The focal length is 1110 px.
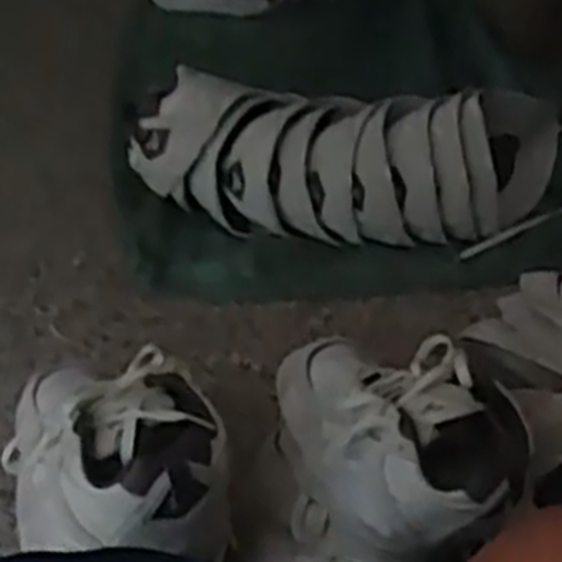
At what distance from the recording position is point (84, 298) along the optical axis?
121.9 centimetres

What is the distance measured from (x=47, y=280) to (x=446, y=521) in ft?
2.111

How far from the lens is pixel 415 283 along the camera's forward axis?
118.6 cm

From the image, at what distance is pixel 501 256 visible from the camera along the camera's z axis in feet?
3.911

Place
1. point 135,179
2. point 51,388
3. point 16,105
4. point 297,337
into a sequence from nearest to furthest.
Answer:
point 51,388
point 297,337
point 135,179
point 16,105

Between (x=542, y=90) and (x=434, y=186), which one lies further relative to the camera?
(x=542, y=90)

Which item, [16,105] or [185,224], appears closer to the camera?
[185,224]

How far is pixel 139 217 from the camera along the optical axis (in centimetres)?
126.9

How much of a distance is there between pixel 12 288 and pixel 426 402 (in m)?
0.628

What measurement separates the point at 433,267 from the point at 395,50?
0.517 meters

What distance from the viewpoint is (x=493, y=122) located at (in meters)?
1.244

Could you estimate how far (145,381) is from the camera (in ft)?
2.594

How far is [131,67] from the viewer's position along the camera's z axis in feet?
4.422

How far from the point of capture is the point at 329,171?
46.56 inches

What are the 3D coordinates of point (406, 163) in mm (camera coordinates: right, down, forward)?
(134, -125, 1173)

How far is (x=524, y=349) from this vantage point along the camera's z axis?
0.987 meters

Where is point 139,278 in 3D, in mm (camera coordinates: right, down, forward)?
(-152, -2, 1218)

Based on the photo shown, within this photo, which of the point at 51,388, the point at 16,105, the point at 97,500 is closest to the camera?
the point at 97,500

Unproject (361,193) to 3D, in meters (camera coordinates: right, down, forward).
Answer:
(0.086, -0.094, 1.187)

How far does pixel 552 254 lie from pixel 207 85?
1.385 feet

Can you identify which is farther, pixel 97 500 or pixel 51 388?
pixel 51 388

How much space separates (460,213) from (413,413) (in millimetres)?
484

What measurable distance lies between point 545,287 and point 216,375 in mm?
343
